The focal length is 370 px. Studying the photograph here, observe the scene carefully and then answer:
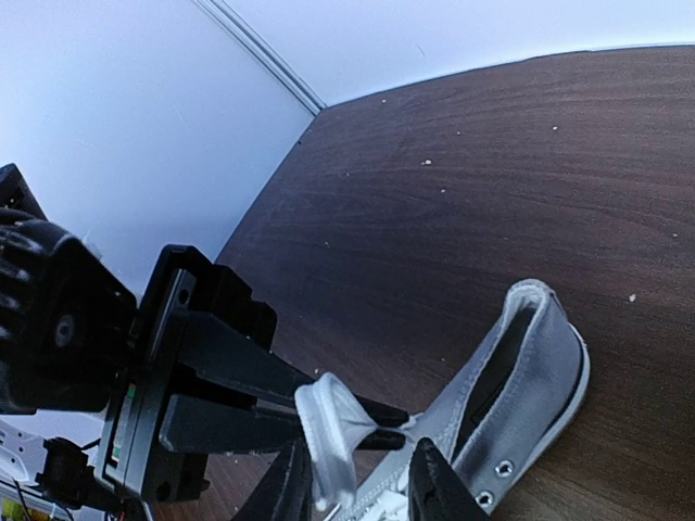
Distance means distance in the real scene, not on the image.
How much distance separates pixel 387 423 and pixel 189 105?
662 mm

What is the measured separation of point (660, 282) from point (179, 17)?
2.587 ft

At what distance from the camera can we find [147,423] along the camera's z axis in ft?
0.331

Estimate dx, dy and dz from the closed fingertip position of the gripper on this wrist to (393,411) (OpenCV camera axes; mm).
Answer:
(12, -3, 23)

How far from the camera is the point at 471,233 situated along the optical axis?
28.6 cm

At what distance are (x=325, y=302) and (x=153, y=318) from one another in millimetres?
238

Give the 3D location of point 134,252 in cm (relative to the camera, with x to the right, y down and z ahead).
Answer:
(-38.0, -1.0, 56.3)

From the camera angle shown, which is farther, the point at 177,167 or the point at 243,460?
the point at 177,167

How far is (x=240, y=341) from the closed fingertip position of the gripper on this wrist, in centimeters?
5.3

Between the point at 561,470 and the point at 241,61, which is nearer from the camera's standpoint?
the point at 561,470

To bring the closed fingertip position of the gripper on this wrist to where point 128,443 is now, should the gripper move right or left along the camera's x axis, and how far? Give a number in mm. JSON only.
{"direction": "left", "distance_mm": 78}

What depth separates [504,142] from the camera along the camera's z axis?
0.318m

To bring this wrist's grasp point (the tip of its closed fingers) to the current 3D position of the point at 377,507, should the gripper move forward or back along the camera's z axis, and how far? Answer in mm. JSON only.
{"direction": "forward", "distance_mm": 51}

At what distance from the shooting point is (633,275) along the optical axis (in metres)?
0.181

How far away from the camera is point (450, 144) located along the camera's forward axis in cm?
37.0

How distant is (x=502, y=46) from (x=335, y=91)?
376mm

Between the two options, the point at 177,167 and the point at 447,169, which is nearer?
the point at 447,169

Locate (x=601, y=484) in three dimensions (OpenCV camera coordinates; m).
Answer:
(0.127, 0.116, 0.134)

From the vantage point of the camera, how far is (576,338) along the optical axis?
0.524 ft

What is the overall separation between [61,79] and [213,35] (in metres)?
0.302

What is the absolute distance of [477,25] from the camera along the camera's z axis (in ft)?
1.296

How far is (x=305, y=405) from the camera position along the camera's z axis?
88 millimetres

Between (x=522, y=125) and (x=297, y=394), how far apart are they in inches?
12.92

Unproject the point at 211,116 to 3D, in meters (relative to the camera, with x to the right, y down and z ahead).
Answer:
(-0.265, -0.265, 0.621)

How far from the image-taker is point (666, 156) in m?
0.197

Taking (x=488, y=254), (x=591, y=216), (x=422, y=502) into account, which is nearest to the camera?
(x=422, y=502)

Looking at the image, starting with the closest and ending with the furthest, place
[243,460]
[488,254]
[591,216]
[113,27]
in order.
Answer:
[591,216], [488,254], [243,460], [113,27]
